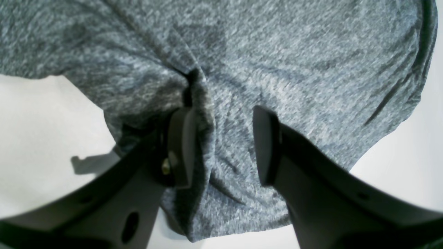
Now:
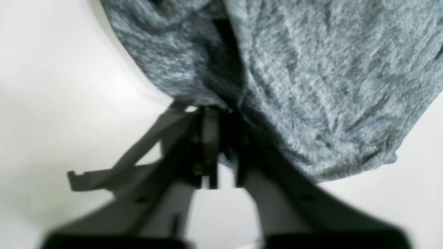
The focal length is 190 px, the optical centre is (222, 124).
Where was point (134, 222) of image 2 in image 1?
on the gripper
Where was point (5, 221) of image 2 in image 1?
out of view
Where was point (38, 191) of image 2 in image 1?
out of view
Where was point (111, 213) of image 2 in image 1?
on the gripper
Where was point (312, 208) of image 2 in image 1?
on the gripper
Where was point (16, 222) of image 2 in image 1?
out of view
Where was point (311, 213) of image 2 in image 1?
on the gripper
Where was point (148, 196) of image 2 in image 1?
on the gripper
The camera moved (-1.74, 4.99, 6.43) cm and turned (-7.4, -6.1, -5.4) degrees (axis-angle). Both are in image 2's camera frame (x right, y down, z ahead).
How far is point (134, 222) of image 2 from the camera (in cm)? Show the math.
In image 1: it moves with the camera, so can't triangulate
Estimated depth ≈ 4.7 cm
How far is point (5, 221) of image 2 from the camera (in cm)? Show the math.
In image 1: out of view, so can't triangulate
Estimated depth ≈ 11.2 cm
